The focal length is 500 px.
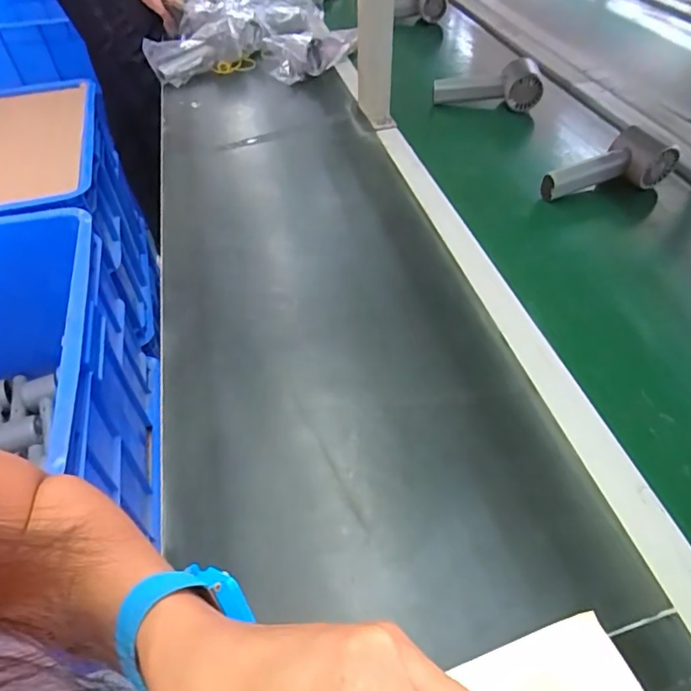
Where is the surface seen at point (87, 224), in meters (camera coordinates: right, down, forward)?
(-0.375, -0.176, 0.728)

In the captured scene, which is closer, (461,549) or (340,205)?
(461,549)

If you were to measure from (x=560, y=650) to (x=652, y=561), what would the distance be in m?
0.086

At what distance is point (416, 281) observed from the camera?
49.9cm

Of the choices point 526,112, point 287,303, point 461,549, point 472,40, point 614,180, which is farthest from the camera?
point 472,40

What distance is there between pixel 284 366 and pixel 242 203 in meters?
0.296

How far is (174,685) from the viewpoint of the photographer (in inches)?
6.67

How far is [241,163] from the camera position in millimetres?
717

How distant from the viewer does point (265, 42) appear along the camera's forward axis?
2.959 ft

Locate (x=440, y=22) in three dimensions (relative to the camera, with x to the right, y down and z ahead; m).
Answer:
(0.204, -0.699, 1.080)

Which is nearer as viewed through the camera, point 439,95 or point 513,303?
point 513,303

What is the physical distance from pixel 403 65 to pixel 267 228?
421 millimetres

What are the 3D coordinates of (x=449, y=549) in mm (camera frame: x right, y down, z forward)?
(71, 139, 342)

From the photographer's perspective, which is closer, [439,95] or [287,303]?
[287,303]

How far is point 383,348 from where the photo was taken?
45.4 centimetres

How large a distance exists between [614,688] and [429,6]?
122.1 centimetres

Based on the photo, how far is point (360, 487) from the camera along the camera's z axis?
0.369m

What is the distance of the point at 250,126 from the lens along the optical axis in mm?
786

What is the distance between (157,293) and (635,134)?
3.316 ft

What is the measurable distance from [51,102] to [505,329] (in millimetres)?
1080

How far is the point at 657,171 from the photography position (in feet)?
1.951

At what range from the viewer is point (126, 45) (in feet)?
3.434

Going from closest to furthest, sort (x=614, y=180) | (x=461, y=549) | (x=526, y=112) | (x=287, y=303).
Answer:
(x=461, y=549), (x=287, y=303), (x=614, y=180), (x=526, y=112)
